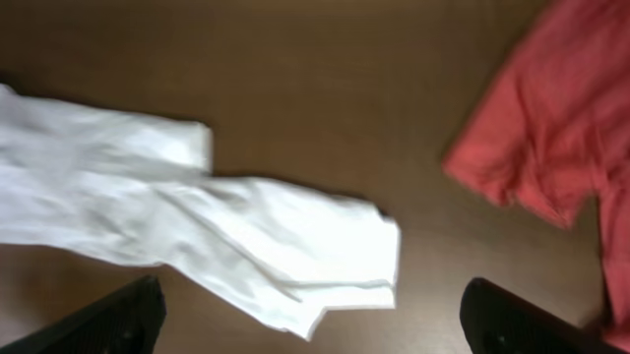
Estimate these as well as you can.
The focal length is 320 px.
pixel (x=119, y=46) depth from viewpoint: 14.9 in.
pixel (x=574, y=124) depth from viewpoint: 14.6 in.
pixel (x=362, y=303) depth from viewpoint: 14.2 in.
